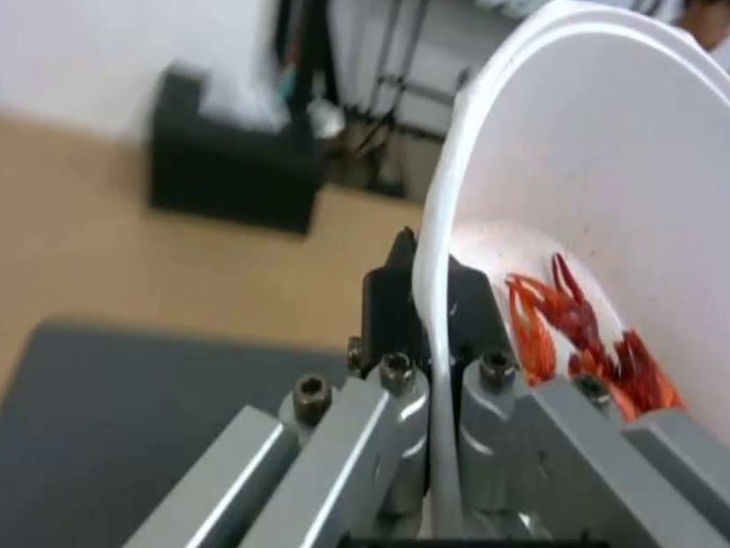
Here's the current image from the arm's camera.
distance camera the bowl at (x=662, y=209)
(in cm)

22.5cm.

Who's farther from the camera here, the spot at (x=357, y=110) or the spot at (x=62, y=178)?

The spot at (x=357, y=110).

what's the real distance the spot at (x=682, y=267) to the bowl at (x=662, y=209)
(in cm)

2.7cm.

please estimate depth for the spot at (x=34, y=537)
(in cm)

29.6cm.

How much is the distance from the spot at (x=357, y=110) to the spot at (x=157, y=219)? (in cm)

262.1cm.

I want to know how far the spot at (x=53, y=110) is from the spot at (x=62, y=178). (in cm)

10.0cm.

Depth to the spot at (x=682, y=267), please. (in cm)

22.6cm.

